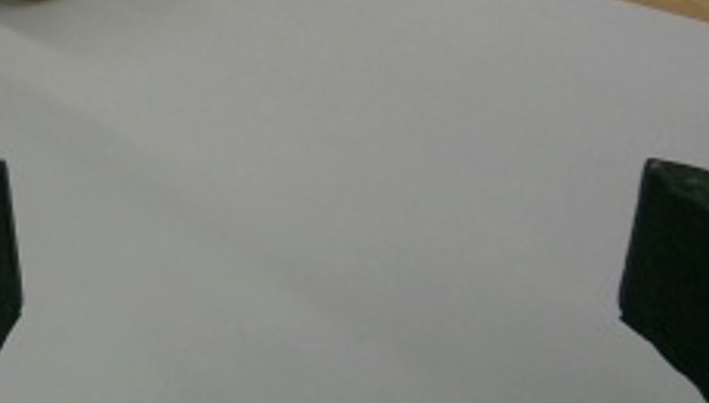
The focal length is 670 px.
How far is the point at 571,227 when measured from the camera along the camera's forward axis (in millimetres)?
239

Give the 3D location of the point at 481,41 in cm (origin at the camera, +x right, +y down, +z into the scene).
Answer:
(6.1, -7.9, 33.6)

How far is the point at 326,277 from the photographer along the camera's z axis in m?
0.21

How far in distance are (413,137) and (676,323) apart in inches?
7.16

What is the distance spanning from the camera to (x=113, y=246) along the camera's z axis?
0.690ft

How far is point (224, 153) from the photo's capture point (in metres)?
0.25

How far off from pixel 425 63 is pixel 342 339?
0.16m

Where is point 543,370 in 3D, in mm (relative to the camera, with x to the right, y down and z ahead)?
(50, 45, 195)

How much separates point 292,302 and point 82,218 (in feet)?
0.26

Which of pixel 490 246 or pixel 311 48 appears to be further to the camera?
pixel 311 48

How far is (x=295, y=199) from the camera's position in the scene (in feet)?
0.77

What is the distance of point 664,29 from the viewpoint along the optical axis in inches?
14.17

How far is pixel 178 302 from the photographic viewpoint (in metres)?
0.20

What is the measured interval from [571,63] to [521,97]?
43mm

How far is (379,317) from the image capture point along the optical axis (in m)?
0.20

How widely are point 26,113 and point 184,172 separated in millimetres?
78

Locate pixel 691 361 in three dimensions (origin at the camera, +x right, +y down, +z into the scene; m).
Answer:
(0.042, 0.020, 0.092)

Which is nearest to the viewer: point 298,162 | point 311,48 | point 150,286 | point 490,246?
point 150,286

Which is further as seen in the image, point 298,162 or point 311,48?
point 311,48

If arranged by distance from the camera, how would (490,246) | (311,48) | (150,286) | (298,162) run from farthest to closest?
(311,48)
(298,162)
(490,246)
(150,286)

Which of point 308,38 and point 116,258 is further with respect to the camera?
point 308,38

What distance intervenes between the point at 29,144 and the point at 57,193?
3.4 centimetres

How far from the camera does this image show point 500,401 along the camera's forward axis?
7.32 inches
